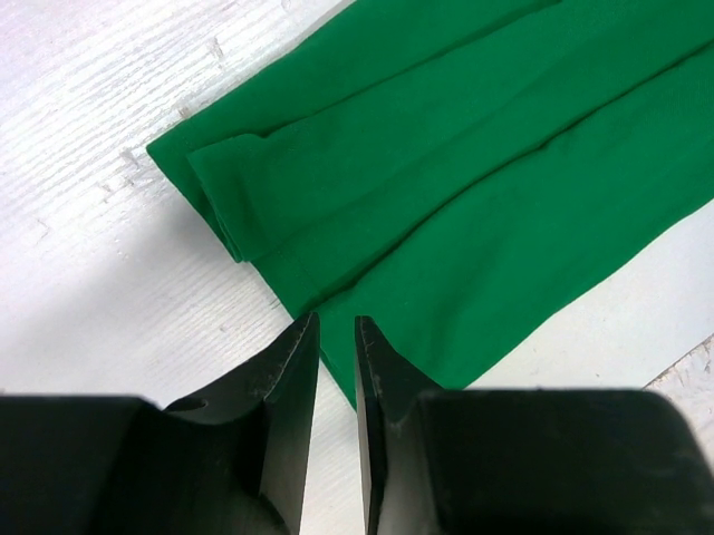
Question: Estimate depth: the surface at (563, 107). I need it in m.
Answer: ~0.23 m

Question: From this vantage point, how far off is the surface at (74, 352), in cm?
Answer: ~20 cm

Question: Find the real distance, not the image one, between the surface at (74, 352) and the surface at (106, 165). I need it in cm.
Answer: ~9 cm

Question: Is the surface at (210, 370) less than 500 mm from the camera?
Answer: Yes

